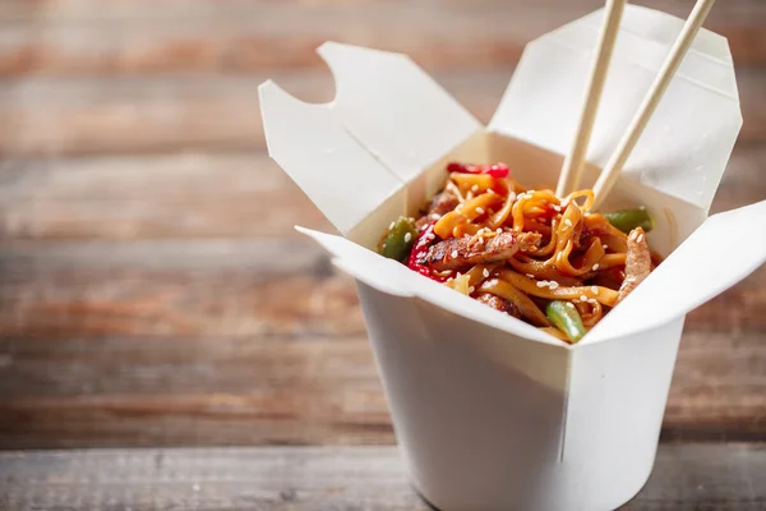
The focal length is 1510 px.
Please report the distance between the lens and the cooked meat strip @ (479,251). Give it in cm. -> It's 54.7cm away.
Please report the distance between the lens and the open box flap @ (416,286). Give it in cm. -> It's 49.4cm away.
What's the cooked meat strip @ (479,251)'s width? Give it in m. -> Best guess: 0.010m.
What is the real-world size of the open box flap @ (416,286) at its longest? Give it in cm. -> It comes to about 9.6cm.
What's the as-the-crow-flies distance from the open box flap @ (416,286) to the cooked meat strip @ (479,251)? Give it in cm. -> About 5.9cm, straight-line.
